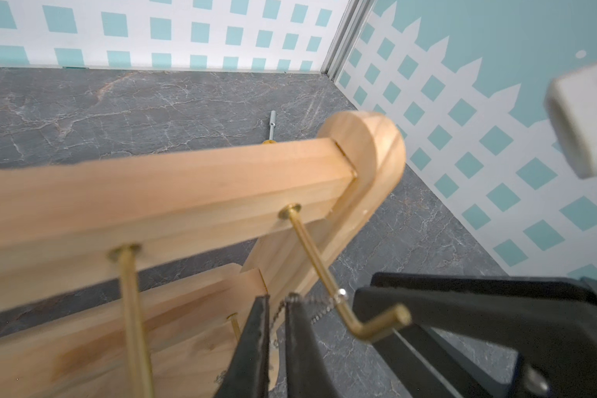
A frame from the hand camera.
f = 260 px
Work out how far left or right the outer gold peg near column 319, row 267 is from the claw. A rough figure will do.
Right 1 centimeter.

